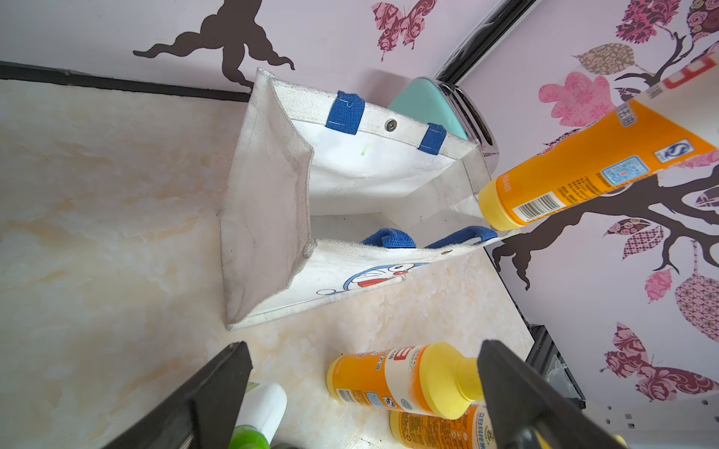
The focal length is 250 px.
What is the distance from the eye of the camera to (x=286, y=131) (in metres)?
0.187

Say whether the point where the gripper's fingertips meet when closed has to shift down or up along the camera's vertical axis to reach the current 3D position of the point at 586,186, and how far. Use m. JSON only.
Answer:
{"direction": "up", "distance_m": 0.070}

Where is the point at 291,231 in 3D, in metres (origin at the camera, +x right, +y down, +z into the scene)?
(-0.050, 0.011, 0.179)

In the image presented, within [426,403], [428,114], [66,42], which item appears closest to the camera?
[426,403]

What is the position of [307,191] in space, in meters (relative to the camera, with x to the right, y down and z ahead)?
(-0.035, -0.014, 0.163)

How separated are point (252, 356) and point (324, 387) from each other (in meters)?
0.107

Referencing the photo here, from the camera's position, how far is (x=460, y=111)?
0.542 metres

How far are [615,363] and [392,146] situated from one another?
0.816 metres

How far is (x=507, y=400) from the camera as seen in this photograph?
75mm

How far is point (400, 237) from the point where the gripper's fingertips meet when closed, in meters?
0.114

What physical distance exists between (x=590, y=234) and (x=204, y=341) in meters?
0.837

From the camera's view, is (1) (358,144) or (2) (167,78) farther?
(2) (167,78)

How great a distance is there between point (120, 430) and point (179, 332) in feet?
0.272

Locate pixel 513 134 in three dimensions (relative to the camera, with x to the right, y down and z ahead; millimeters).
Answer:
(430, -214, 712)

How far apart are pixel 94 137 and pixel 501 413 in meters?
0.469

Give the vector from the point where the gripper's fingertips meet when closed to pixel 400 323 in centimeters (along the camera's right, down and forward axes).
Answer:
(7.0, 13.4, 36.4)

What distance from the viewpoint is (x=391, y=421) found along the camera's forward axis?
0.373 m

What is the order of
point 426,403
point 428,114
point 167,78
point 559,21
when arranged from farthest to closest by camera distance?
point 559,21 > point 428,114 > point 167,78 > point 426,403

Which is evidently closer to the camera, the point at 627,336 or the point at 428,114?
the point at 428,114

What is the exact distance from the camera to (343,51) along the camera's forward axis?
55.1cm

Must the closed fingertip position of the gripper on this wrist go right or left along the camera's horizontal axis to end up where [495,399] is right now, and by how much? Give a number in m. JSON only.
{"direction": "right", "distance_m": 0.043}

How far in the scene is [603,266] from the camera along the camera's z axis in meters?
0.624

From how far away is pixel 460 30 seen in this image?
677mm

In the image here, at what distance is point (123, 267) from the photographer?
0.278m

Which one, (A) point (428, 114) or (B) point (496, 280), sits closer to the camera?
(A) point (428, 114)

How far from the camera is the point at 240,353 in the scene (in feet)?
0.308

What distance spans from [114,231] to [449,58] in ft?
2.843
